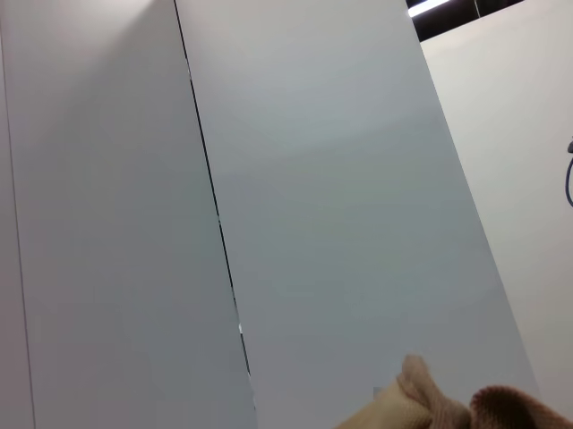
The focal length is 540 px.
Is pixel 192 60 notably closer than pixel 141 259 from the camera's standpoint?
No

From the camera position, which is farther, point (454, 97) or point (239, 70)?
point (454, 97)

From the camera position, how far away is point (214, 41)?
40.24 inches

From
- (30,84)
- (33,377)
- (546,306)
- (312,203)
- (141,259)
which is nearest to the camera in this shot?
(33,377)

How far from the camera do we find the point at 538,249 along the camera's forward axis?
1635mm

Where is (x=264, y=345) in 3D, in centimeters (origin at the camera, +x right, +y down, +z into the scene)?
(-2.7, 21.6, 91.2)

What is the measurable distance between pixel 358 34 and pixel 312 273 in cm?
41.0

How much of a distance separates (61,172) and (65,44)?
0.629 ft

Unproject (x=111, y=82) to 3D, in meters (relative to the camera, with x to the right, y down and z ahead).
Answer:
(-0.246, -0.196, 0.800)

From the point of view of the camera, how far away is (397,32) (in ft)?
2.957

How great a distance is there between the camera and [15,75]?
0.636 meters

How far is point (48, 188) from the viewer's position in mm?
635

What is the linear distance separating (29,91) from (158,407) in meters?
0.420

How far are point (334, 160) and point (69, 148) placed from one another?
420 mm

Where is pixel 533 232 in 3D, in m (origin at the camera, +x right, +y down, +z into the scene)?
(0.756, 0.048, 1.648)

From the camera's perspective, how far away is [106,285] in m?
0.675

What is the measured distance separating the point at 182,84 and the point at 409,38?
40.3 cm

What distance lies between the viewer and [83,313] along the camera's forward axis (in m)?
0.631

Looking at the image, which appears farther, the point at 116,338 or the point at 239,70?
the point at 239,70

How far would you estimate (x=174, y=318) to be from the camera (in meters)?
0.781

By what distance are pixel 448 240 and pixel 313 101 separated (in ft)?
1.070

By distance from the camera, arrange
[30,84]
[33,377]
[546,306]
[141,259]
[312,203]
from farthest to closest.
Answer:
[546,306]
[312,203]
[141,259]
[30,84]
[33,377]

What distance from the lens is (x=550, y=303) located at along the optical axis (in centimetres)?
160.0
